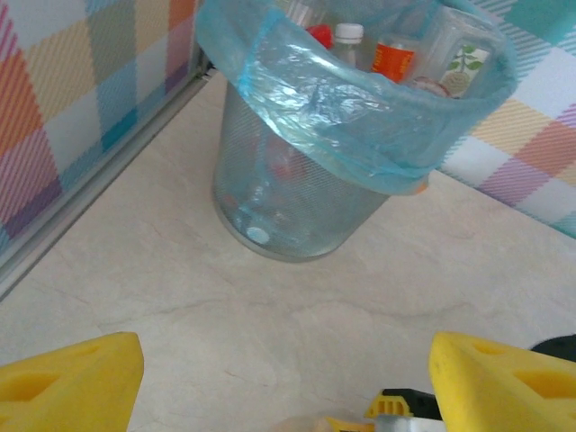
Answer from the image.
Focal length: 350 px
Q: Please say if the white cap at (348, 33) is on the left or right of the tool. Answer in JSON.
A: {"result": "right"}
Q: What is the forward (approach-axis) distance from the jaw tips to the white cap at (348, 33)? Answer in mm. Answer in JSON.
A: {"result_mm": 397}
